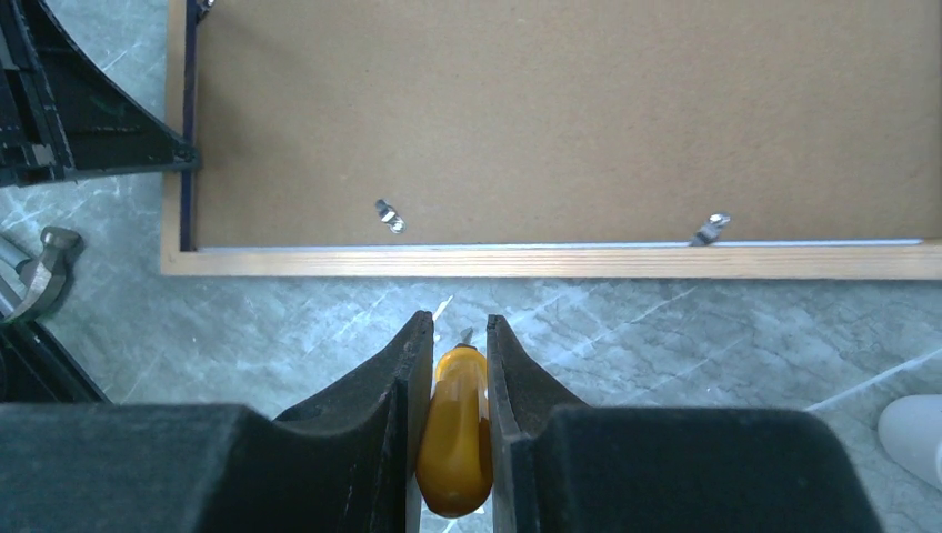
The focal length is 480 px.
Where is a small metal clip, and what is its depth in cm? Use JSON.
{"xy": [708, 233], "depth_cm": 23.2}
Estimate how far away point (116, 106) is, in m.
0.26
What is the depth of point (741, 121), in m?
0.23
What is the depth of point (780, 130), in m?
0.23
